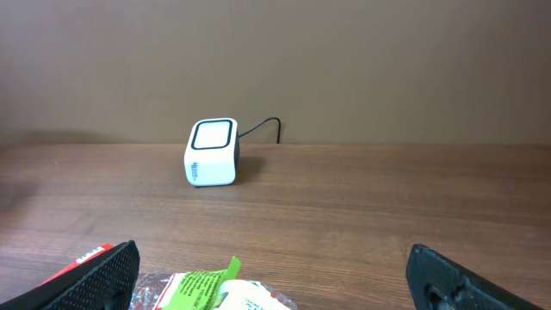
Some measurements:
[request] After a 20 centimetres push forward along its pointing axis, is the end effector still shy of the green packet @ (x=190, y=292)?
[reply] no
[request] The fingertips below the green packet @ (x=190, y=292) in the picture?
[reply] No.
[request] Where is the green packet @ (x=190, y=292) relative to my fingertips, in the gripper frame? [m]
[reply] Move 0.08 metres to the left, 0.15 metres down and 0.11 metres forward.
